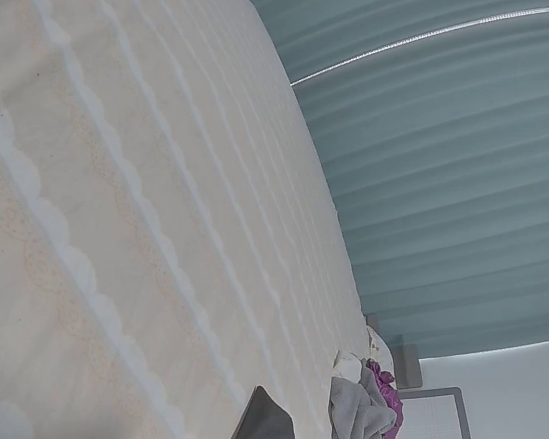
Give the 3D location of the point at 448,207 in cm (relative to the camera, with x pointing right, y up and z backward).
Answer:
(87.4, 8.8, -163.9)

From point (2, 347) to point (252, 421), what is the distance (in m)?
0.23

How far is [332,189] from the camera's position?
5.732ft

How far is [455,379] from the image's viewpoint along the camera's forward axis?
1662 mm

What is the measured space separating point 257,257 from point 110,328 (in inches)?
9.44

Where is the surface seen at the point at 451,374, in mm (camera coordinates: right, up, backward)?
(1069, -809, -1705)

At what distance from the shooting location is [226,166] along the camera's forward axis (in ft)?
1.21

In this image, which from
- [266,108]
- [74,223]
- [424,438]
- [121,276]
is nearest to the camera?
[74,223]

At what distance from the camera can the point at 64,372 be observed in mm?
112

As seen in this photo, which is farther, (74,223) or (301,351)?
(301,351)

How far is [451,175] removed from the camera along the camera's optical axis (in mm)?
1590

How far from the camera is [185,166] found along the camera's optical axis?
0.918 ft

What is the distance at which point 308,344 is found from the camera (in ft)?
1.64

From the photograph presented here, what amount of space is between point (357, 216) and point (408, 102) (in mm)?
611

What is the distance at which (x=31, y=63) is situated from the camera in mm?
148

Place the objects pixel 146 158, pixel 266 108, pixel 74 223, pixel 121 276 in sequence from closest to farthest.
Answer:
pixel 74 223 → pixel 121 276 → pixel 146 158 → pixel 266 108

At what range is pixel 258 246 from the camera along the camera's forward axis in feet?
1.29

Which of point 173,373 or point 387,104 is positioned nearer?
point 173,373

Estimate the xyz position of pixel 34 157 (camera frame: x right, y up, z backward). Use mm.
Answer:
(-115, 38, -134)

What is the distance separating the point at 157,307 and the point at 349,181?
161.3 centimetres

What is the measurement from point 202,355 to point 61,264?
13.1 cm

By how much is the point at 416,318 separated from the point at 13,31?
2105mm

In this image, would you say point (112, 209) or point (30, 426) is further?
point (112, 209)
